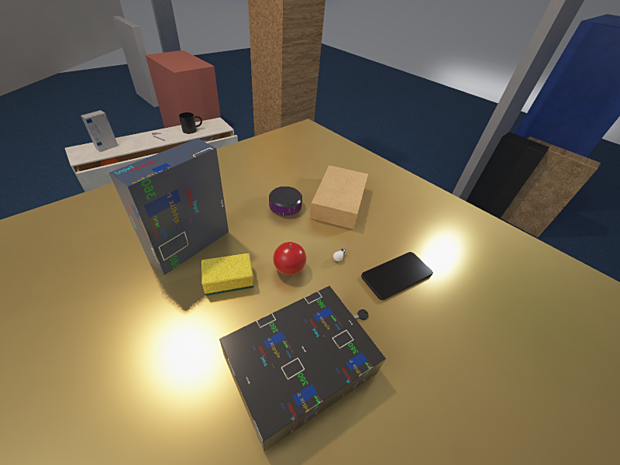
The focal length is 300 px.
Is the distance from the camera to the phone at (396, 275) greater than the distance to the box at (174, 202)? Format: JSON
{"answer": true}
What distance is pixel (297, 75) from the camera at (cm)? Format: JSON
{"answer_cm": 157.4}
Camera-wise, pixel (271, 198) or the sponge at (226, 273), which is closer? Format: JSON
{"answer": "sponge at (226, 273)"}
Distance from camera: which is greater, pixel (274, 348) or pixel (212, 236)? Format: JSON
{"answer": "pixel (212, 236)"}
